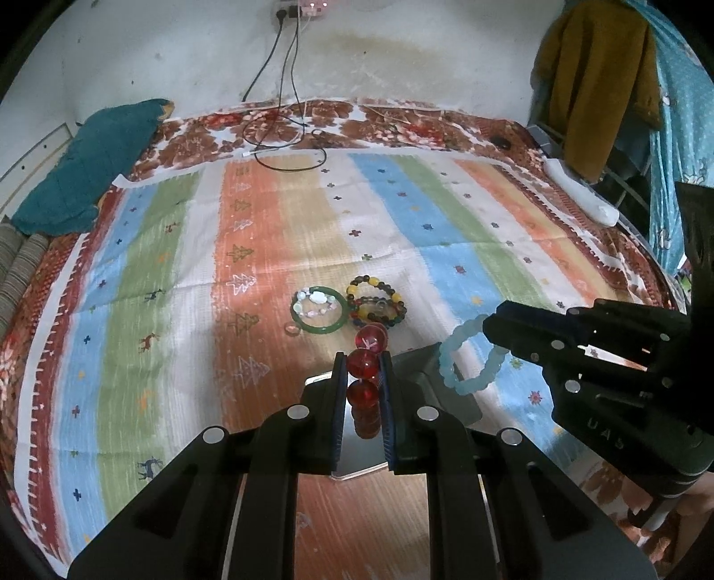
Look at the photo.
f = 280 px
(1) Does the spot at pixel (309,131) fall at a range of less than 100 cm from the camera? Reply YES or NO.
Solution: YES
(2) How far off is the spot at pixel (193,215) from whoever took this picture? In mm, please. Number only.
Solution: 435
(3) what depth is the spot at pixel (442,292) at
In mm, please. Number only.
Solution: 395
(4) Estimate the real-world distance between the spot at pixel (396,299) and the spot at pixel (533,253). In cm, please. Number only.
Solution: 36.3
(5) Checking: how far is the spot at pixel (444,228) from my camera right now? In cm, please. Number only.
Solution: 50.1
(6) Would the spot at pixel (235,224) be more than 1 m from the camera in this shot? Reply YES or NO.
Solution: NO
